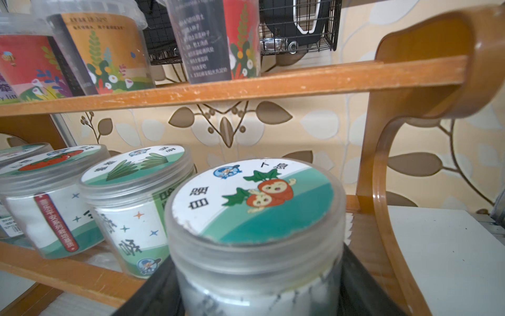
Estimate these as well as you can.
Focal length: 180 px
### Camera-to-seed container at (254, 202) range?
6.6 centimetres

### To get the seed container at (254, 202) straight ahead of the gripper, up or down in its camera view?
Up

